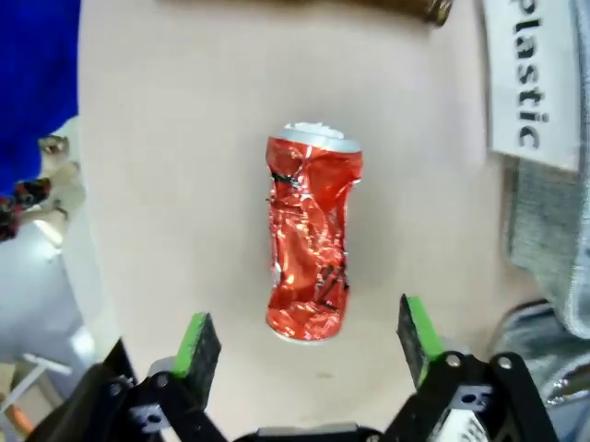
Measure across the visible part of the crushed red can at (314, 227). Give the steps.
Actual size ≈ 12.5 cm
Endpoints: (314, 124), (314, 341)
Size in the image = 341 − 124 = 217 px
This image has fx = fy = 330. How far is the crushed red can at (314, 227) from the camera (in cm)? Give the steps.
Depth = focal length × actual size ÷ size in the image = 330 × 12.5 ÷ 217 = 19.0 cm
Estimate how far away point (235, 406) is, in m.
0.28
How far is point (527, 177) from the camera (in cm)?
17.2
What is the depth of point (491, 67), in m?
0.17
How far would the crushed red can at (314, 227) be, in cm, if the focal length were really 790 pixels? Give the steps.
Depth = focal length × actual size ÷ size in the image = 790 × 12.5 ÷ 217 = 45.5 cm
